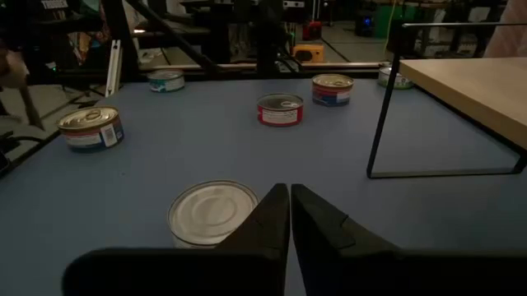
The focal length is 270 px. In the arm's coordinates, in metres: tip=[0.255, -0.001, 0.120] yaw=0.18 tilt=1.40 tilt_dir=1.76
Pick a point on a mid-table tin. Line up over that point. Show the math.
Mid-table tin: pixel (214, 212)
Spot straight below the gripper: below the image
Offset right in the image ~ -0.060 m
Offset up in the image ~ 0.097 m
Image right, in the arm's axes = (cos(yaw), sin(yaw)) = (cos(0.18), sin(0.18)) = (0.984, 0.179)
Image up, in the arm's axes = (-sin(yaw), cos(yaw)) = (-0.179, 0.984)
Move = offset right * image right + offset up * image up = -0.060 * (0.984, 0.179) + 0.097 * (-0.179, 0.984) = (-0.076, 0.085) m
Goal = tip + move = (0.255, -0.001) + (-0.076, 0.085) = (0.179, 0.084) m
Length of the move = sqrt((-0.076)**2 + 0.085**2) = 0.114 m
Lined up before moving (within 0.02 m)? 0.114 >= 0.02, so no
